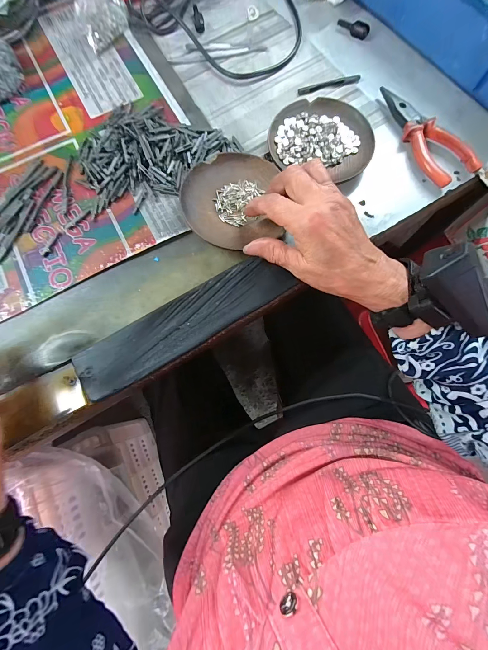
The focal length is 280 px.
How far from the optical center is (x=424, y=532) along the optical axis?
165mm

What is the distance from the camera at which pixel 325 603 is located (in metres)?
0.165

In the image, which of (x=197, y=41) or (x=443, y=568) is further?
(x=197, y=41)

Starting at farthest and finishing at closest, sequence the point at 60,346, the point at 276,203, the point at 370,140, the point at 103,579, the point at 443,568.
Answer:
the point at 103,579 → the point at 370,140 → the point at 60,346 → the point at 276,203 → the point at 443,568

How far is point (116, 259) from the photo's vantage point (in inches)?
11.26

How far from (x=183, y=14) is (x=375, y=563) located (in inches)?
24.07

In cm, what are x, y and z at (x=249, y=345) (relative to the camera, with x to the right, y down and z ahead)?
(1.7, 6.7, 92.5)

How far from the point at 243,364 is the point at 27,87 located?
75.9 cm

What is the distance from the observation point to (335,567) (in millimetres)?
175

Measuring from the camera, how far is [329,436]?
1.030 feet

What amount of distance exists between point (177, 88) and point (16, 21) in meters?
0.248

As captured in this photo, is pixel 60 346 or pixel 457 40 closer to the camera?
pixel 60 346

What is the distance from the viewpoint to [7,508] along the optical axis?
20.1 cm

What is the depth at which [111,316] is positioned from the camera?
0.901 ft

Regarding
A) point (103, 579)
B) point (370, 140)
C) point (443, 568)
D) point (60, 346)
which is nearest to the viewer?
point (443, 568)

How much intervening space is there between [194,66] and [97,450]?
71.3 cm

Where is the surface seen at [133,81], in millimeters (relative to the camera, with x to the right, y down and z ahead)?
(-140, -310, 353)

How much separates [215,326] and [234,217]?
117mm

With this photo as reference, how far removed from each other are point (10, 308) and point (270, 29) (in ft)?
1.558

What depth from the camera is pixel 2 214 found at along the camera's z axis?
29.7 centimetres

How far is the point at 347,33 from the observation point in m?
0.364

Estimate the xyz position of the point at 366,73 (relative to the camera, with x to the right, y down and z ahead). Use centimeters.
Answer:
(15.3, -31.5, 34.8)

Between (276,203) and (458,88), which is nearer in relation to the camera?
(276,203)
